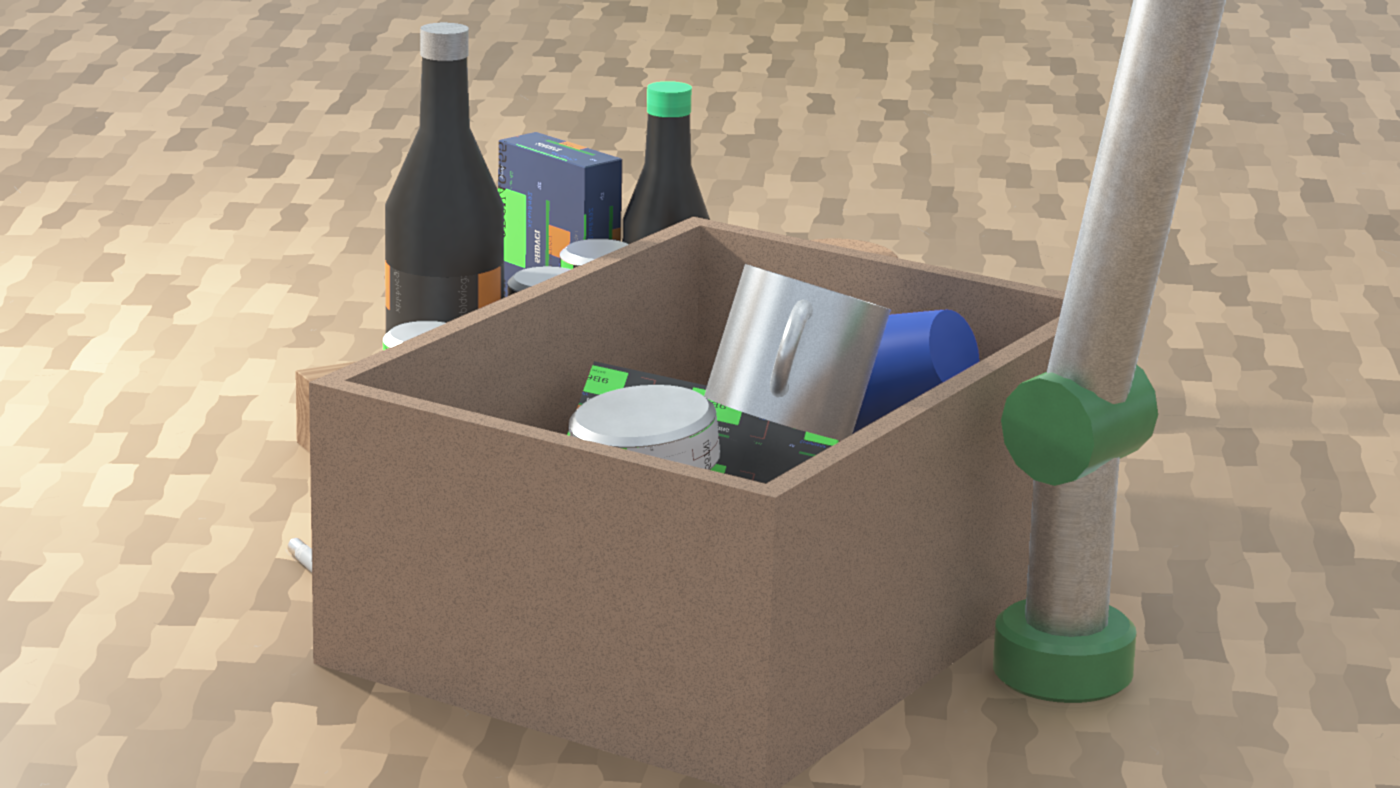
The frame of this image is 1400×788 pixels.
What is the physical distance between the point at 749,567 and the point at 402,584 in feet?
0.760

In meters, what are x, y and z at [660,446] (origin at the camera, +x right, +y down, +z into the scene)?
(-0.022, 0.030, 1.868)

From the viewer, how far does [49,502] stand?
6.928 feet

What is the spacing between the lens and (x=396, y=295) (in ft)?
6.894

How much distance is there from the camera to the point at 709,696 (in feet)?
5.714

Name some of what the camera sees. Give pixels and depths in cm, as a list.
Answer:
- can (652, 423): 188.5 cm

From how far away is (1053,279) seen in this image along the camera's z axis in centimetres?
261.2

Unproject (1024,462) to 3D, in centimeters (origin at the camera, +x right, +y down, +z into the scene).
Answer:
(18.0, 3.8, 183.5)

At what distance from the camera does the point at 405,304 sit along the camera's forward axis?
2.097 metres

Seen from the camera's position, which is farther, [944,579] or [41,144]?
[41,144]

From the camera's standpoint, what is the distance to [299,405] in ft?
7.248

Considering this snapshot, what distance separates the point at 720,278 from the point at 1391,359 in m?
0.588

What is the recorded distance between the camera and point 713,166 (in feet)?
9.507

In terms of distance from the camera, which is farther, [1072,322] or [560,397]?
[560,397]

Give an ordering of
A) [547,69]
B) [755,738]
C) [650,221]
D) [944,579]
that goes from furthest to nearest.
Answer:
1. [547,69]
2. [650,221]
3. [944,579]
4. [755,738]

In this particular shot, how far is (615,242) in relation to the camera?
7.276 feet

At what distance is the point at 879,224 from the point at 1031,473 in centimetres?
92.8

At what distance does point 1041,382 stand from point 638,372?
0.990 feet
